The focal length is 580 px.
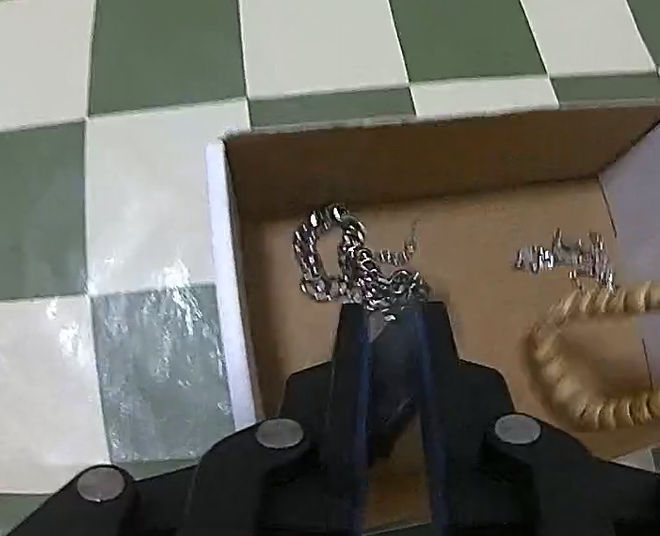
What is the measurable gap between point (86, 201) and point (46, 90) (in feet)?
0.204

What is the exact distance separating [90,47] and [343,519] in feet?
0.829

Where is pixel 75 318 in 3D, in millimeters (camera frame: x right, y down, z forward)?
(-104, 24, 222)

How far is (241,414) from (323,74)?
16.8cm

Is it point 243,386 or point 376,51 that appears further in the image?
point 376,51

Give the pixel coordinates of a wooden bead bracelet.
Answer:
[575, 386]

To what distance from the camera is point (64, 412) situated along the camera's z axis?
212mm

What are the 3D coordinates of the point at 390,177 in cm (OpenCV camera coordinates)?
(2.3, -3.4, 21.4)

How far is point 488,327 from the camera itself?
0.236m

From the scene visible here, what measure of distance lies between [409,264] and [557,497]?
17.6 cm

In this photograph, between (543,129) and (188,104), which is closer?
(543,129)

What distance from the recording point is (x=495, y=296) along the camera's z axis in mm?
239

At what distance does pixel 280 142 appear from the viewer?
17.5cm

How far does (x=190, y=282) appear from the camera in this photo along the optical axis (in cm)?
23.0

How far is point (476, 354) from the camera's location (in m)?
0.233

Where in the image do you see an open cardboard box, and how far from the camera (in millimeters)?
[225, 264], 160 millimeters

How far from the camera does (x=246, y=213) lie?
0.749ft

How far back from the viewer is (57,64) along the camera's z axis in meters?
0.245

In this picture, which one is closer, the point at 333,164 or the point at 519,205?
the point at 333,164
